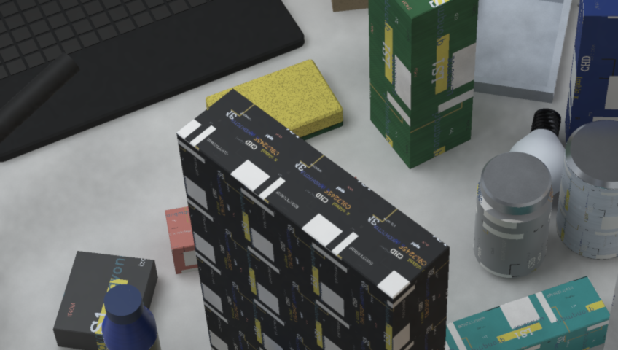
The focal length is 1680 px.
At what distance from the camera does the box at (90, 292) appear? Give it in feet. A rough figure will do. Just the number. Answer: 5
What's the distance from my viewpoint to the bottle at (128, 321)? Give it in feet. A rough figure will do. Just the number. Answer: 4
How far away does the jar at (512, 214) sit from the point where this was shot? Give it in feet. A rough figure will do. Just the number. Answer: 5
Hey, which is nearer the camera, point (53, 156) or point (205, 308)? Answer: point (205, 308)
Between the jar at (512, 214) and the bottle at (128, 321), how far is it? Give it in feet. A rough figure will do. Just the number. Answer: 1
